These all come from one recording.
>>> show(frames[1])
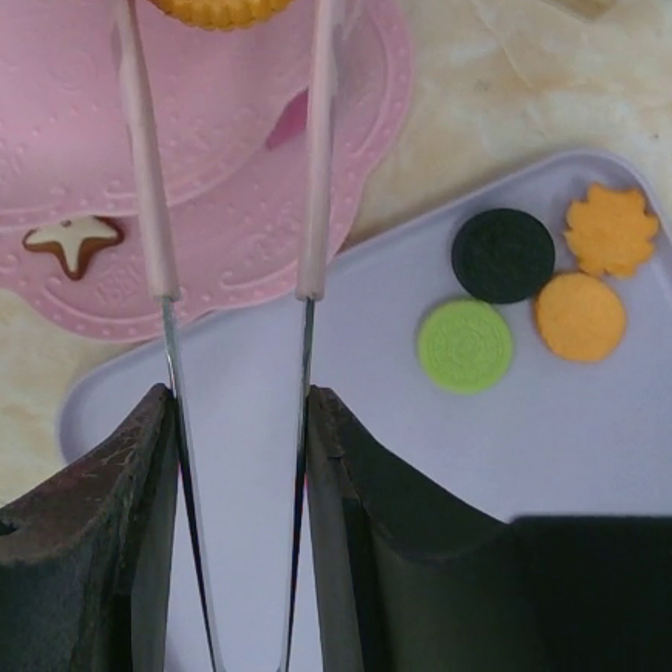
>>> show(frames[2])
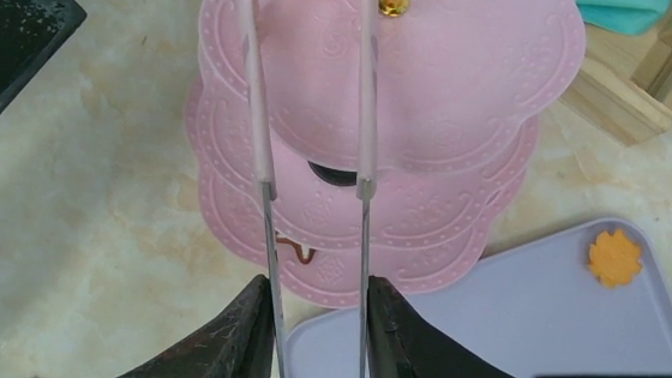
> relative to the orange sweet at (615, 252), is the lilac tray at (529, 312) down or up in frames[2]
Down
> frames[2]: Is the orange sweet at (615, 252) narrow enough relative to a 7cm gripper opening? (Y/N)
Y
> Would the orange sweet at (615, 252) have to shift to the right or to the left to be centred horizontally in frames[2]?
Left
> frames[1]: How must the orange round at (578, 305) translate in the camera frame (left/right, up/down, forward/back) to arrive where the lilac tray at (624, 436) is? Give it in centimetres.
Right 2.5cm, down 6.3cm and forward 0.5cm
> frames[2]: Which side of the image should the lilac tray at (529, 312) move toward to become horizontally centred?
Left
